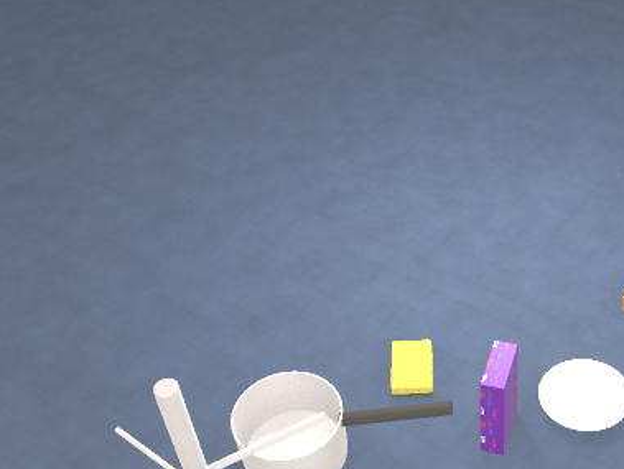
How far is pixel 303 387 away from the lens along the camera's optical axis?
1572 millimetres

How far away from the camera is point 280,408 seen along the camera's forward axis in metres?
1.604

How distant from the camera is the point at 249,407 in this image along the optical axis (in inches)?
61.30

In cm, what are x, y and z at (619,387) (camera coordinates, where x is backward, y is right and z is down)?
(-153.7, 49.5, 24.6)

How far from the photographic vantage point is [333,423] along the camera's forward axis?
158.0cm

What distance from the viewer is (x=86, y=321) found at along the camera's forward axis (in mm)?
1840

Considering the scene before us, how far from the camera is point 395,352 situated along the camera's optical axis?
5.410 feet

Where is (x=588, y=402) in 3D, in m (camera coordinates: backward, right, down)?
(-1.540, 0.444, 0.270)

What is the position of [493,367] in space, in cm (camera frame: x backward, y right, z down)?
(-141.8, 26.5, 19.6)

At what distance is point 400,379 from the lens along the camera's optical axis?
1604 millimetres

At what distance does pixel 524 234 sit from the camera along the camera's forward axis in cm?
186.3

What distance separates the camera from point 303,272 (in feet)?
6.114
